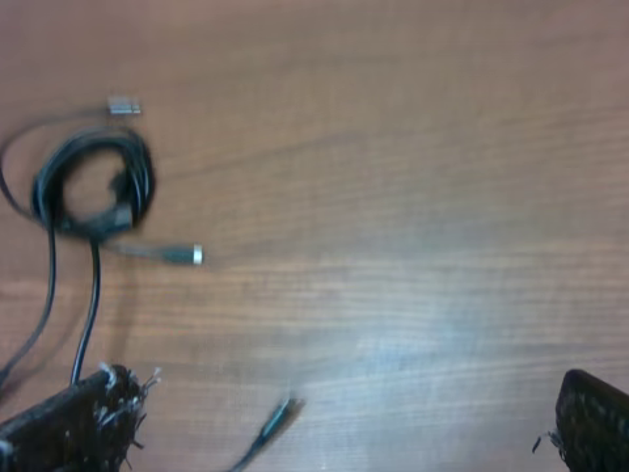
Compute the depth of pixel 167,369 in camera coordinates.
326 mm
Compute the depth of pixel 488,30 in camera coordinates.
396 mm
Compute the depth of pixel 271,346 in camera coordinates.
315 mm
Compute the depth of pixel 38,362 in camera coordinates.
351 mm
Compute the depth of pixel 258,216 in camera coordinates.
363 mm
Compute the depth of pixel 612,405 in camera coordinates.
72 mm
